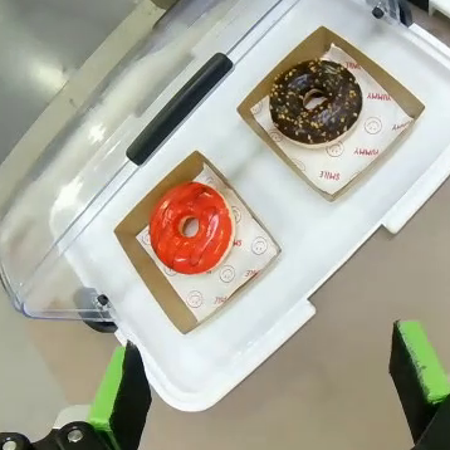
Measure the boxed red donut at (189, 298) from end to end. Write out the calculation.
True size ≈ 14.3 cm
Endpoints: (151, 190), (235, 295)
Size in the image = √((235 − 151)² + (295 − 190)²) = 134 px
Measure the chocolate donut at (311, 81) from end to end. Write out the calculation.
True size ≈ 9.1 cm
Endpoints: (269, 103), (361, 103)
Size in the image = 361 − 269 = 92 px
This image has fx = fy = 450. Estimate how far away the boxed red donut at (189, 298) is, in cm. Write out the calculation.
Distance = focal length × true size ÷ size in the image = 450 × 14.3 ÷ 134 = 48.0 cm
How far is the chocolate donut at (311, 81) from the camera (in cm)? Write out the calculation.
Distance = focal length × true size ÷ size in the image = 450 × 9.1 ÷ 92 = 44.5 cm
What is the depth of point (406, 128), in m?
0.41
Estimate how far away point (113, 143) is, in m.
0.32
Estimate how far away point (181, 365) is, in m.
0.45
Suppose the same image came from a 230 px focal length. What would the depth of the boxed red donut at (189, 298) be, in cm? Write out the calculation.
Distance = focal length × true size ÷ size in the image = 230 × 14.3 ÷ 134 = 24.5 cm
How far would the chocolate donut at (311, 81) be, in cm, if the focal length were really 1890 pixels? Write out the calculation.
Distance = focal length × true size ÷ size in the image = 1890 × 9.1 ÷ 92 = 186.9 cm
